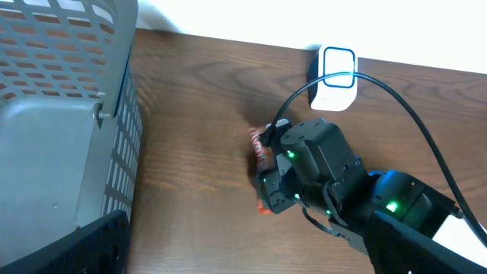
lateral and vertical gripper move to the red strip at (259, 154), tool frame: 0.024 metres right / 0.136 metres down
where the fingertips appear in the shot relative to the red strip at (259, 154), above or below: below
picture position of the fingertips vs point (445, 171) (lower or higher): lower
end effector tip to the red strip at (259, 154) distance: 0.319 metres
